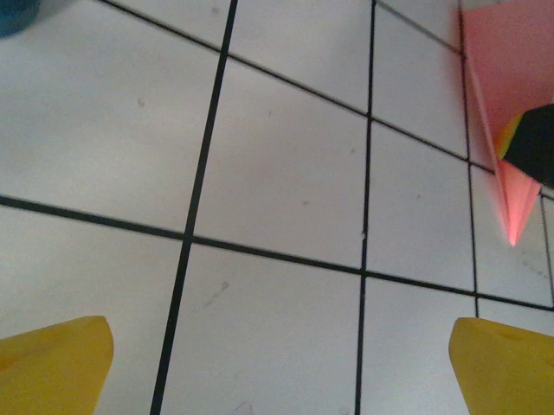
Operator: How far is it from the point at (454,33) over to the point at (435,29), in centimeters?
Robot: 2.5
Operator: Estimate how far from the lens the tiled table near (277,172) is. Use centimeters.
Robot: 18.0
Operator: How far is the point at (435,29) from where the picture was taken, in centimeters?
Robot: 28.0
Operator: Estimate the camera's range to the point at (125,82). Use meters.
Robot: 0.153
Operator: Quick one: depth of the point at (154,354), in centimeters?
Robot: 13.5
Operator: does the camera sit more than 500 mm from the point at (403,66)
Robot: no
